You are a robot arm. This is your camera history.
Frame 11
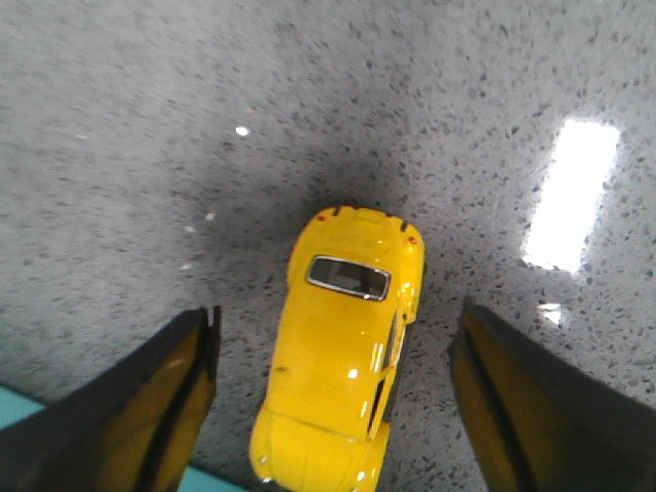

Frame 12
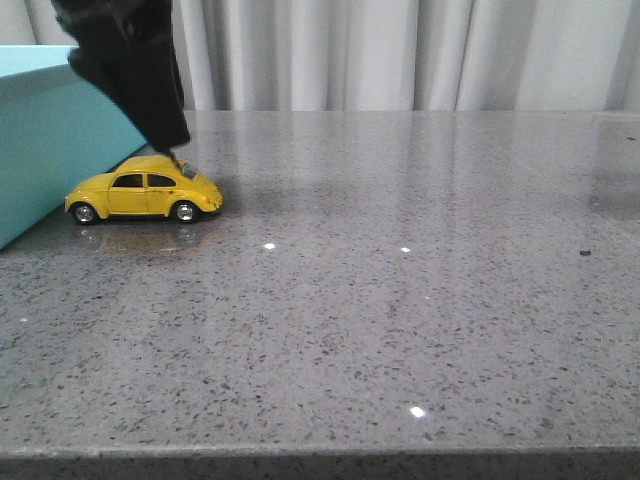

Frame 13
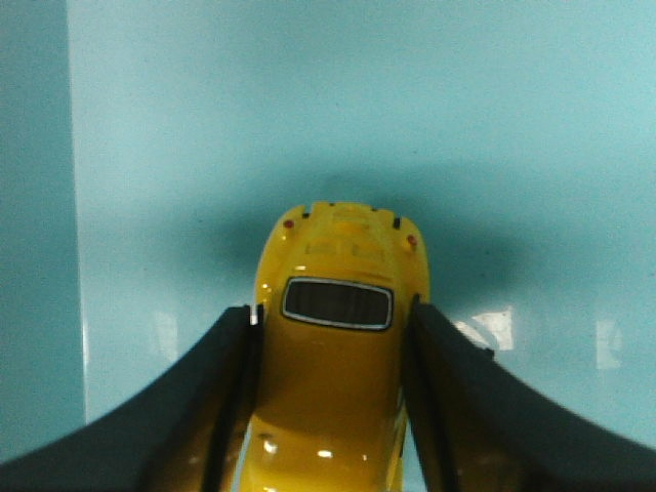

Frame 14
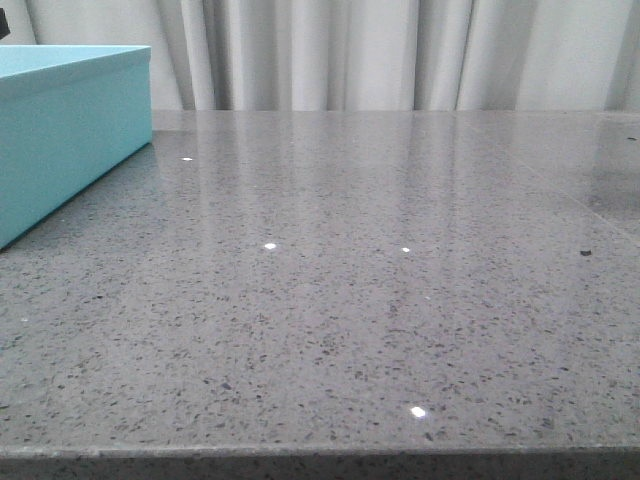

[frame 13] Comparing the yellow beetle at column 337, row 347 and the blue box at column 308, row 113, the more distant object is the blue box.
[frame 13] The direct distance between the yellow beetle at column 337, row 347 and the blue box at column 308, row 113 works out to 0.087 m.
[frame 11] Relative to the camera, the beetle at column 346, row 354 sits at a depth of 0.149 m.
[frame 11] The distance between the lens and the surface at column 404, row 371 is 0.187 m.
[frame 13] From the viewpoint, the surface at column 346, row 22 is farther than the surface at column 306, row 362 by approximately 0.056 m.
